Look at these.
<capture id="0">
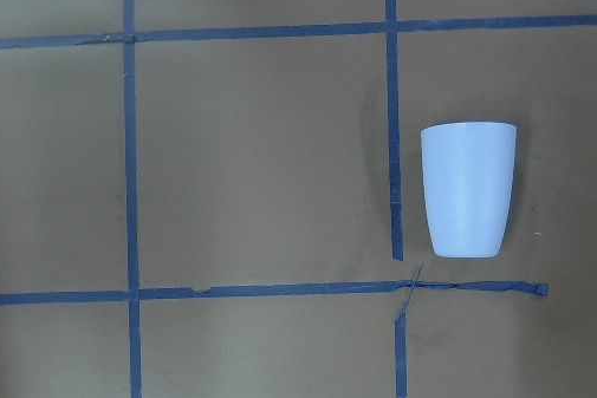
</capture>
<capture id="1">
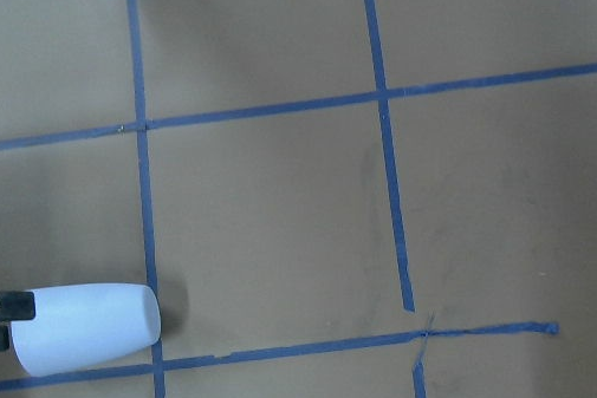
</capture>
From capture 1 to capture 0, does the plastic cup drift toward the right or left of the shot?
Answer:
right
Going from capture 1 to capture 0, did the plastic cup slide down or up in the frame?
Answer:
up
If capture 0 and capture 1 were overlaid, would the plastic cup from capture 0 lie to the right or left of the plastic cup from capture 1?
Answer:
right
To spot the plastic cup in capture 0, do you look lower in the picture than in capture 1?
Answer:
no
